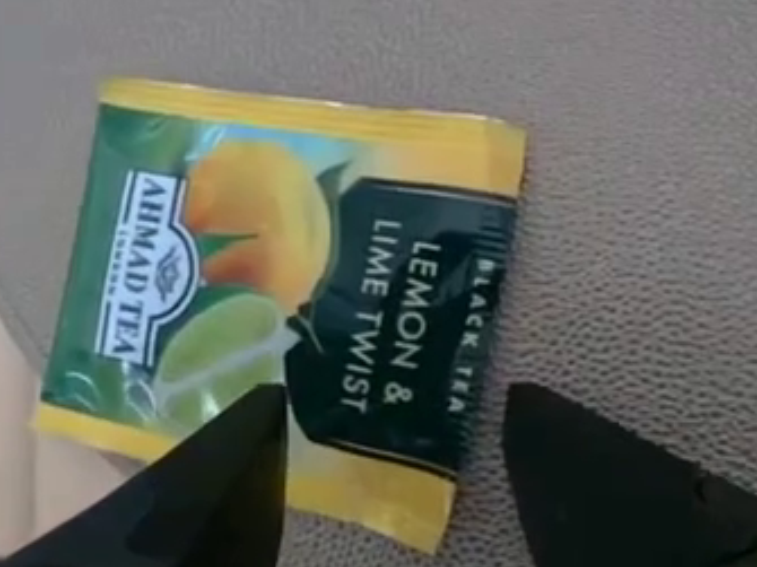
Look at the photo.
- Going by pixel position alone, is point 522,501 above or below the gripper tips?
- Below
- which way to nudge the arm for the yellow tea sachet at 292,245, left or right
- Left
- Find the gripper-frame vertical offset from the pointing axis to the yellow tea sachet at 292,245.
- Up 0.024 m
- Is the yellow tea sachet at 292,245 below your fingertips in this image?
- No
